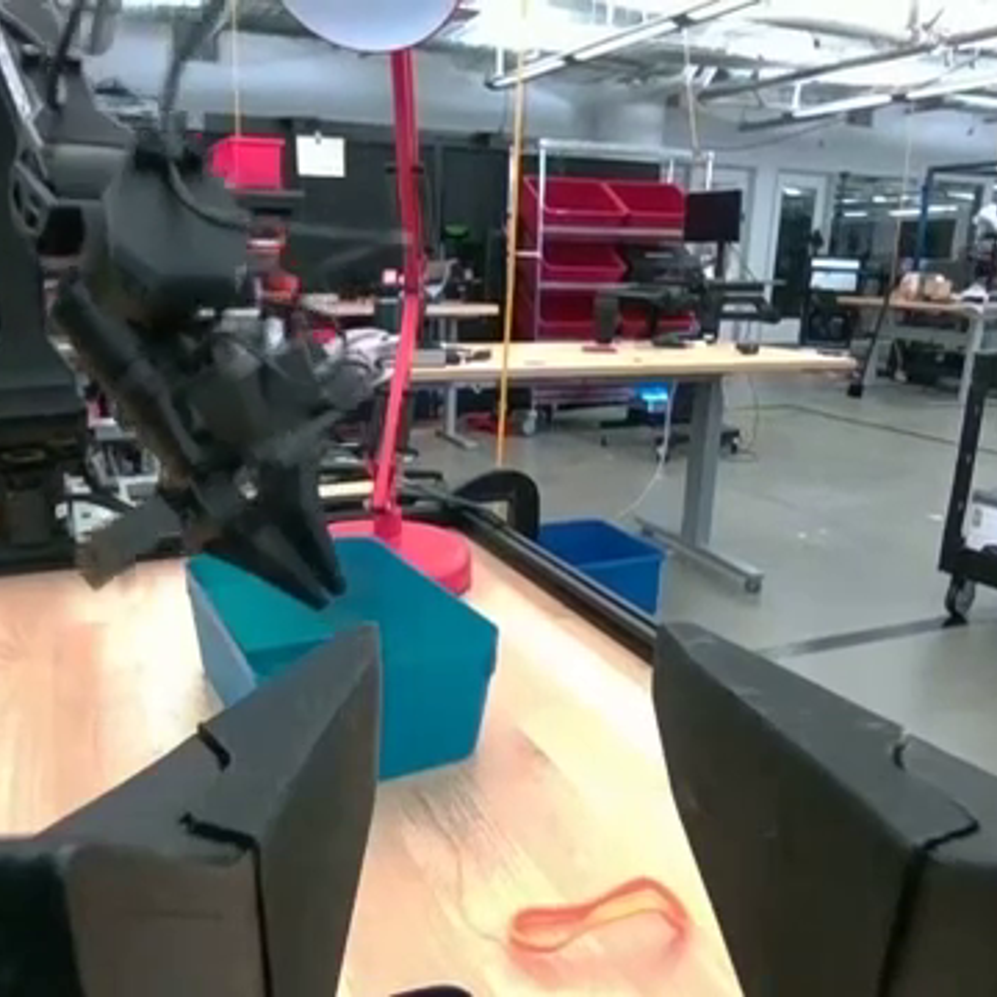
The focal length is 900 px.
* **side offset from the fingertips to the small shallow teal-blue plastic bin @ (419, 732):** 16 millimeters to the left
* **Image vertical correction to aim the gripper at the small shallow teal-blue plastic bin @ (419, 732):** down
